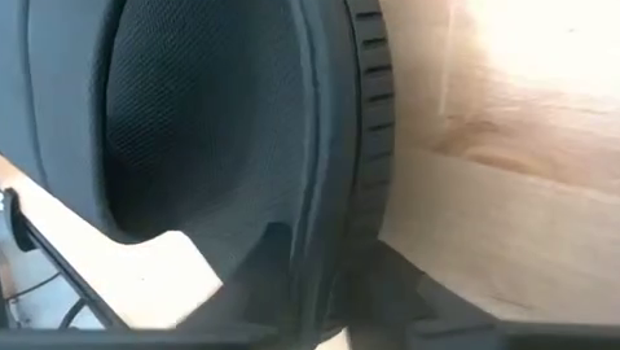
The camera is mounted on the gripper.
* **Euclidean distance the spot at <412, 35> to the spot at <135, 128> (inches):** 3
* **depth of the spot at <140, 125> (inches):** 5
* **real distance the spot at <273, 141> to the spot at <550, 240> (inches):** 2
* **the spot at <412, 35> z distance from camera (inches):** 3
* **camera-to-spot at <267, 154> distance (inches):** 4
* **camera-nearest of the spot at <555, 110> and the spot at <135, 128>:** spot at <555, 110>
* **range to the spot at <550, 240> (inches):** 3
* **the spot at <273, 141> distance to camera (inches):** 4
